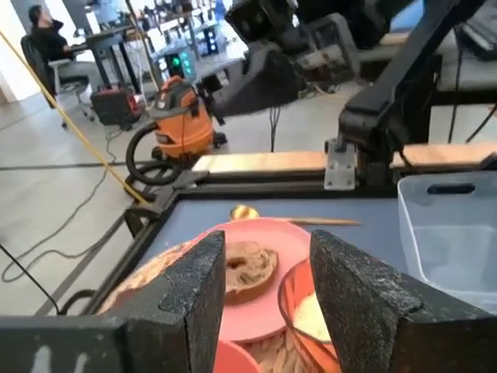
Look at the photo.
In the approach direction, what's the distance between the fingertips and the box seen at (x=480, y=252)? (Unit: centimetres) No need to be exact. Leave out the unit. 27
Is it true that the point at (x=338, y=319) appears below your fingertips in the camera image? yes
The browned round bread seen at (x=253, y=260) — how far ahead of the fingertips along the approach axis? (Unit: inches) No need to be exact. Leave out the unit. 11
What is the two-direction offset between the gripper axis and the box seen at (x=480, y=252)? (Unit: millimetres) right by 288, down by 160
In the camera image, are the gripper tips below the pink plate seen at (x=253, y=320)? no
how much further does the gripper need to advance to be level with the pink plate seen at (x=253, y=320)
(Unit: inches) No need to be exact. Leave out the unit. 8
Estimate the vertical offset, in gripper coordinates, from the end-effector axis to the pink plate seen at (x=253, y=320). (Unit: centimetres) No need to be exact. down by 21
